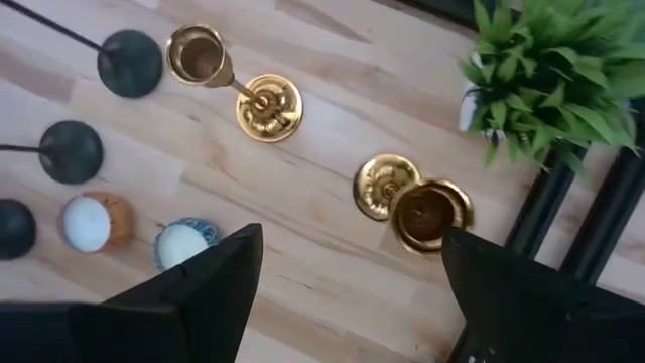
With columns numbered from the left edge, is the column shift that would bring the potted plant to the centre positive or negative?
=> negative
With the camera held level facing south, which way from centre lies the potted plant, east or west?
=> west
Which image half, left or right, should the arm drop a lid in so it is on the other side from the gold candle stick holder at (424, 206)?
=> left
